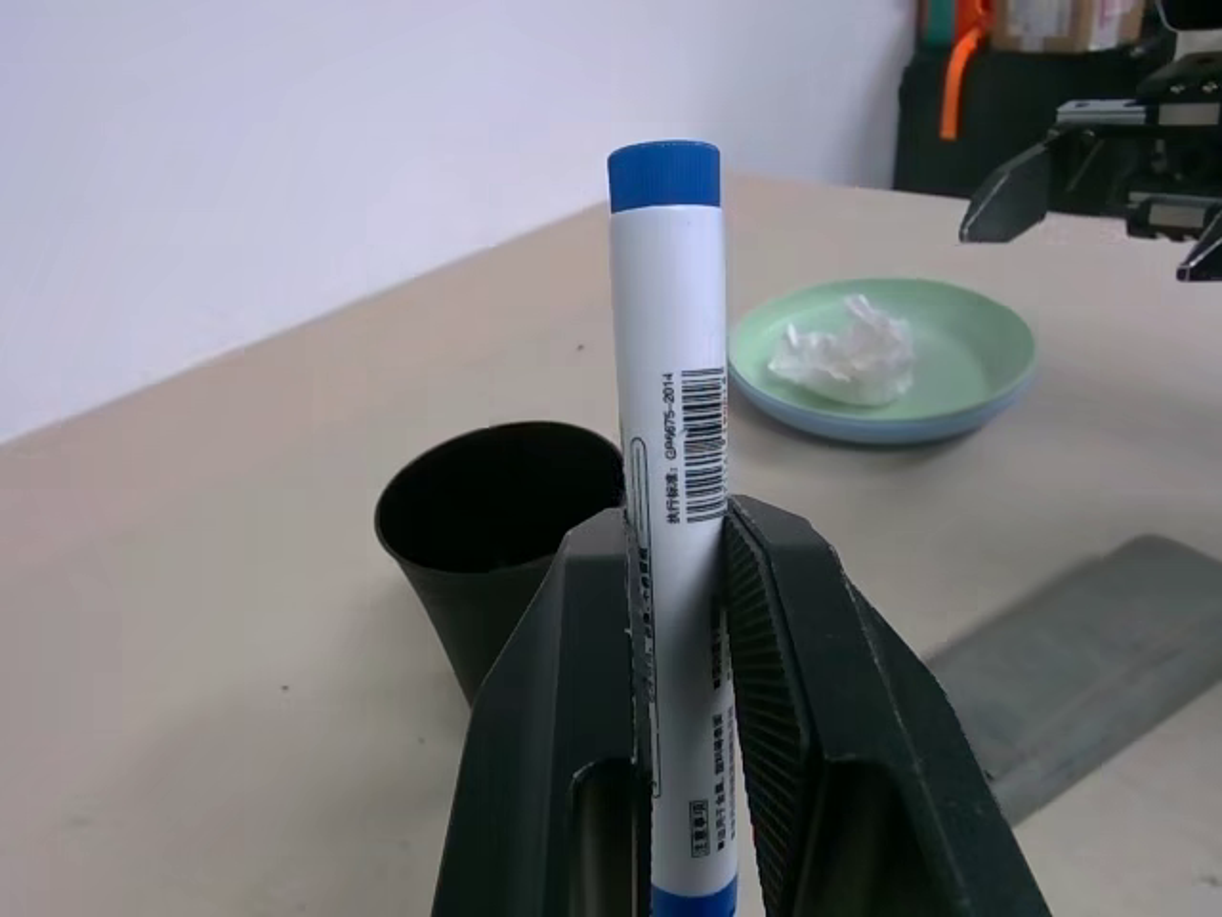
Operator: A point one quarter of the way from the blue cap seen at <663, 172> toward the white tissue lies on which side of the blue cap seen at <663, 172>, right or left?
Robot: right
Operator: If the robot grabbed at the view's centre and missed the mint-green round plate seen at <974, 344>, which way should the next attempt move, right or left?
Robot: right
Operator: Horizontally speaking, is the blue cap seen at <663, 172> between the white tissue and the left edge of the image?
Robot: yes
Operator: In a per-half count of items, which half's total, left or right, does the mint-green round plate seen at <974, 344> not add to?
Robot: left
